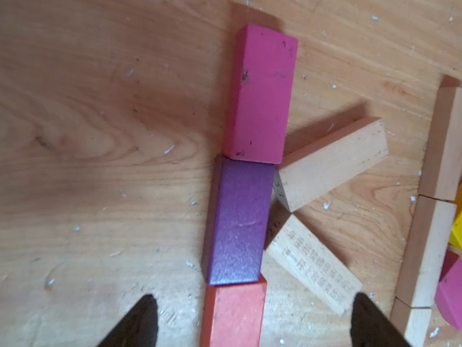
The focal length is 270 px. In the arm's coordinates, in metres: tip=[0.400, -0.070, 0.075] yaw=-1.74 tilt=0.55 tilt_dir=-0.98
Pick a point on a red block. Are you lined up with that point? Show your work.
Red block: at (231, 340)
Where the gripper would land: (218, 254)
Error right in the image ≈ 0.007 m
Error up in the image ≈ -0.046 m
Image right, in the arm's axes = (cos(yaw), sin(yaw)) = (cos(-1.74), sin(-1.74)) = (-0.168, -0.986)
Image up, in the arm's axes = (-sin(yaw), cos(yaw)) = (0.986, -0.168)
Move = error right × image right + error up × image up = 0.007 × (-0.168, -0.986) + (-0.046) × (0.986, -0.168) = (-0.047, 0.001) m
Target = tip + move = (0.400, -0.070) + (-0.047, 0.001) = (0.353, -0.069) m
Distance to move = √((-0.047)² + 0.001²) = 0.047 m
Lined up (within 0.02 m)? 0.047 ≥ 0.02, so no
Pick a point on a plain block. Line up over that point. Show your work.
Plain block: at (332, 164)
Where the gripper would land: (218, 254)
Error right in the image ≈ 0.067 m
Error up in the image ≈ 0.039 m
Image right, in the arm's axes = (cos(yaw), sin(yaw)) = (cos(-1.74), sin(-1.74)) = (-0.168, -0.986)
Image up, in the arm's axes = (-sin(yaw), cos(yaw)) = (0.986, -0.168)
Move = error right × image right + error up × image up = 0.067 × (-0.168, -0.986) + 0.039 × (0.986, -0.168) = (0.027, -0.073) m
Target = tip + move = (0.400, -0.070) + (0.027, -0.073) = (0.427, -0.143) m
Distance to move = √(0.027² + (-0.073)²) = 0.078 m
Lined up to begin with (within 0.02 m)? 0.078 ≥ 0.02, so no
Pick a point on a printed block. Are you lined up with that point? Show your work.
Printed block: at (311, 263)
Where the gripper would land: (218, 254)
Error right in the image ≈ 0.054 m
Error up in the image ≈ -0.015 m
Image right, in the arm's axes = (cos(yaw), sin(yaw)) = (cos(-1.74), sin(-1.74)) = (-0.168, -0.986)
Image up, in the arm's axes = (-sin(yaw), cos(yaw)) = (0.986, -0.168)
Move = error right × image right + error up × image up = 0.054 × (-0.168, -0.986) + (-0.015) × (0.986, -0.168) = (-0.024, -0.051) m
Target = tip + move = (0.400, -0.070) + (-0.024, -0.051) = (0.376, -0.121) m
Distance to move = √((-0.024)² + (-0.051)²) = 0.056 m
Lined up (within 0.02 m)? 0.056 ≥ 0.02, so no
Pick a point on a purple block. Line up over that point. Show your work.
Purple block: at (239, 221)
Where the gripper would land: (218, 254)
Error right in the image ≈ 0.012 m
Error up in the image ≈ 0.014 m
Image right, in the arm's axes = (cos(yaw), sin(yaw)) = (cos(-1.74), sin(-1.74)) = (-0.168, -0.986)
Image up, in the arm's axes = (-sin(yaw), cos(yaw)) = (0.986, -0.168)
Move = error right × image right + error up × image up = 0.012 × (-0.168, -0.986) + 0.014 × (0.986, -0.168) = (0.012, -0.014) m
Target = tip + move = (0.400, -0.070) + (0.012, -0.014) = (0.412, -0.084) m
Distance to move = √(0.012² + (-0.014)²) = 0.018 m
Lined up to begin with (within 0.02 m)? 0.018 < 0.02, so yes
